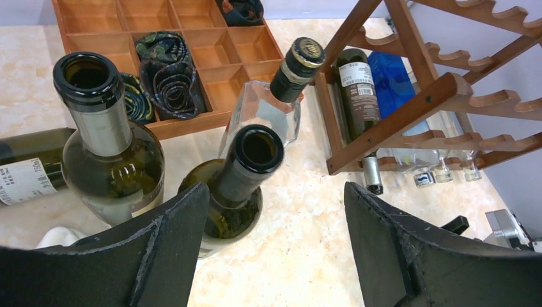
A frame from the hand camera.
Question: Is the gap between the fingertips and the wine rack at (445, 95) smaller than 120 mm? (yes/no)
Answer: no

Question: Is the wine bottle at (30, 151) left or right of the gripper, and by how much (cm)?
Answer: left by 27 cm

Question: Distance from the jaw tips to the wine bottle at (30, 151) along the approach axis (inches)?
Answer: 4 in

